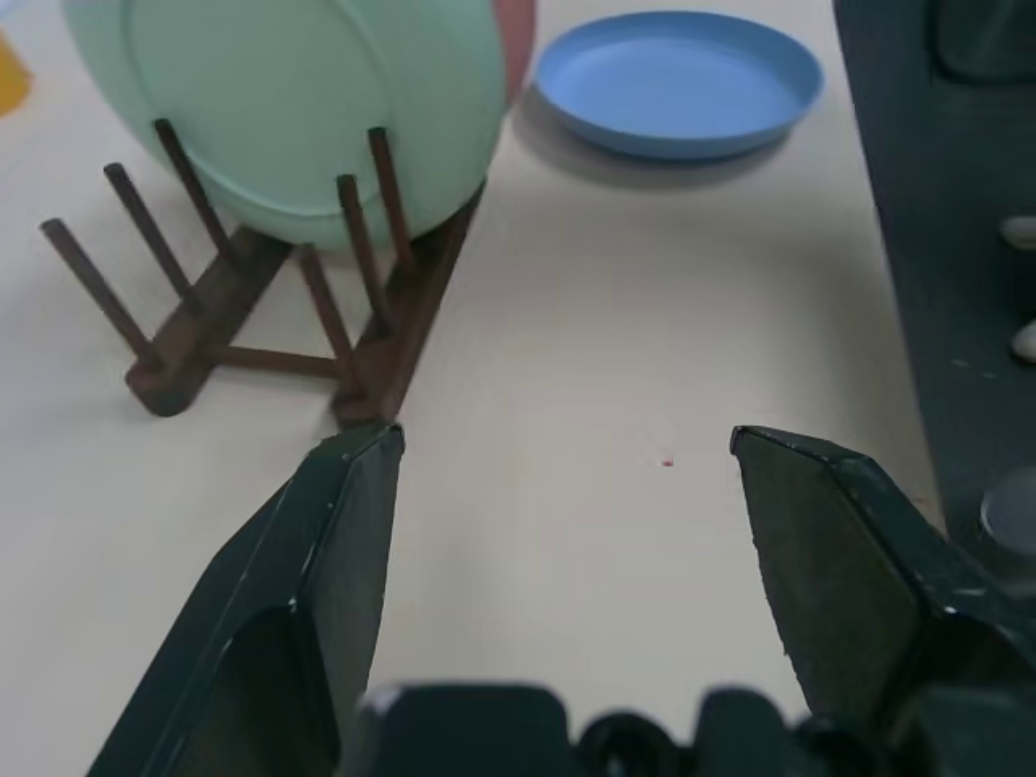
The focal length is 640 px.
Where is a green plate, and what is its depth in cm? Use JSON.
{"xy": [271, 89], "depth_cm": 25.1}
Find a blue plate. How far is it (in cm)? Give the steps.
Location: (667, 84)
Edges: (538, 85), (821, 85)
Size in the image = 821 - 538 = 283 px
Physical size ≈ 18.6 cm
Depth = focal length · physical size / size in the image = 640 · 18.6 / 283 = 42.1 cm
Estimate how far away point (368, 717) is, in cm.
5.0
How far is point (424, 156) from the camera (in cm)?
26.8
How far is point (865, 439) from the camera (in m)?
0.261
